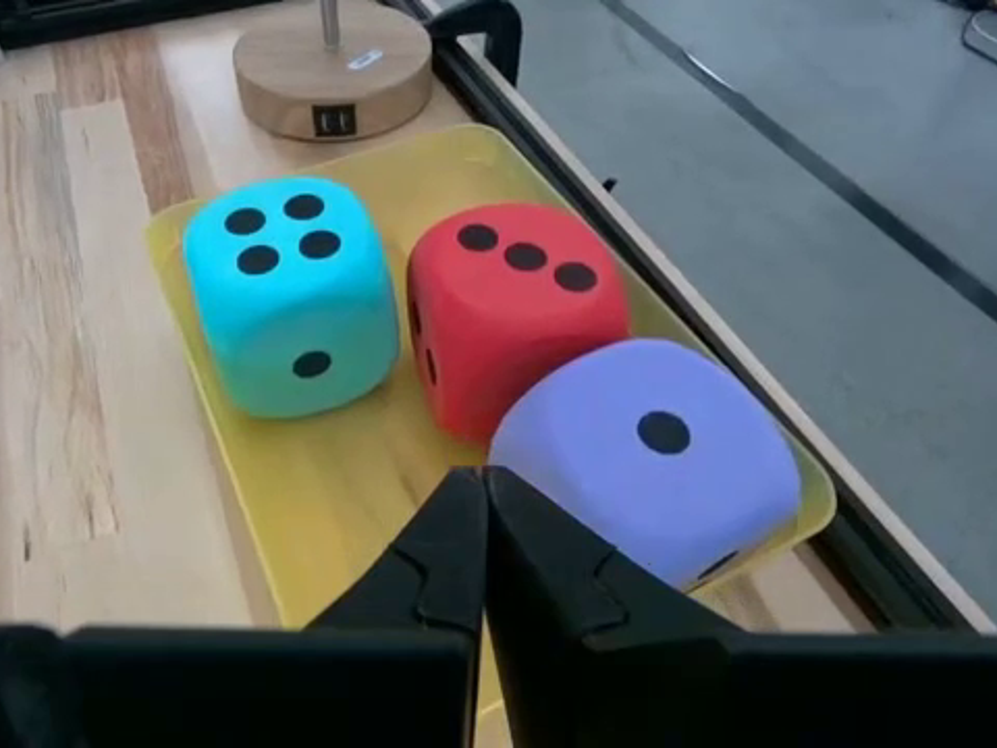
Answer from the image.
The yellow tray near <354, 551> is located 18.6 cm from the end effector's fingertips.
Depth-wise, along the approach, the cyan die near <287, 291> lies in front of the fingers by 16.2 cm.
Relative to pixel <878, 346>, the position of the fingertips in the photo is lower.
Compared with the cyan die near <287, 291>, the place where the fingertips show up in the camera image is lower.
